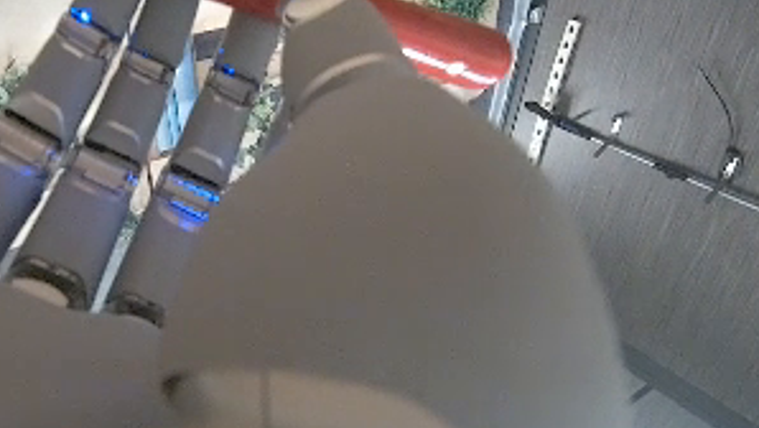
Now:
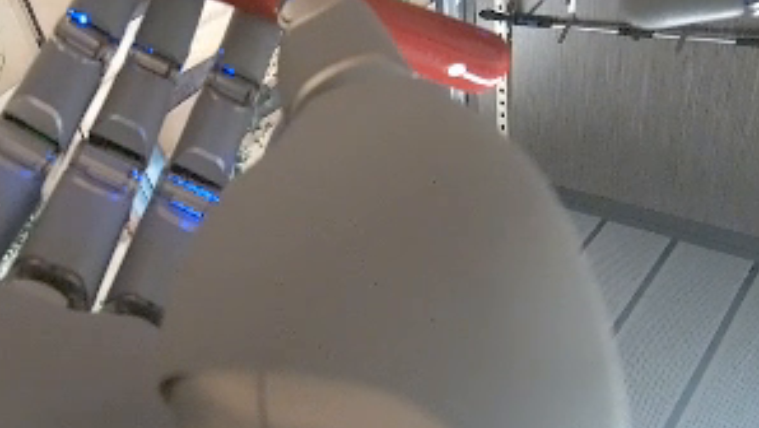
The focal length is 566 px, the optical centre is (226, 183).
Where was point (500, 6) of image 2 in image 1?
[547, 103]
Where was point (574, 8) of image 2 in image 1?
[618, 129]
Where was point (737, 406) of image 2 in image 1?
out of view
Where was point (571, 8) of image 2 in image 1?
[615, 128]
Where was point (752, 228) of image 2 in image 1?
[729, 398]
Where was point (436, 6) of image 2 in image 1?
hidden
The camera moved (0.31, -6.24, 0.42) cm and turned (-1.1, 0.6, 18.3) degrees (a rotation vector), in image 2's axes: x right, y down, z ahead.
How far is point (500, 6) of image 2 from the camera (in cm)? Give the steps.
Same point in image 1: (547, 103)
Lens distortion: small, but non-square pixels can throw off triangulation
Estimated depth ~ 197.1 cm
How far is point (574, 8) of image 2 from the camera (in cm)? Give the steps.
Same point in image 1: (618, 129)
Lens distortion: small, but non-square pixels can throw off triangulation
Estimated depth ~ 179.2 cm
